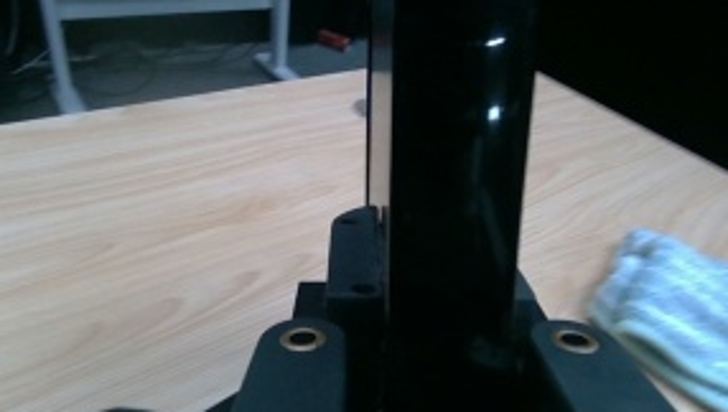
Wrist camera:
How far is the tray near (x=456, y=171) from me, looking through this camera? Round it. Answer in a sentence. Its depth is about 6 cm.
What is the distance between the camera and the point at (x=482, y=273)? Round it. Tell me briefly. Around 6 cm.
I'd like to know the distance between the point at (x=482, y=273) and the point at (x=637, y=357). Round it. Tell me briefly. About 30 cm apart.
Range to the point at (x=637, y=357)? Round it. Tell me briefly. Approximately 31 cm.
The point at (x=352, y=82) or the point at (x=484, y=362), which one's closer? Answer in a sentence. It's the point at (x=484, y=362).
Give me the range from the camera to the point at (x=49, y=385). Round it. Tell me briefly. Somewhere near 25 cm.
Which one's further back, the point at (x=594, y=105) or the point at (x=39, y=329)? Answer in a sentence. The point at (x=594, y=105) is farther.
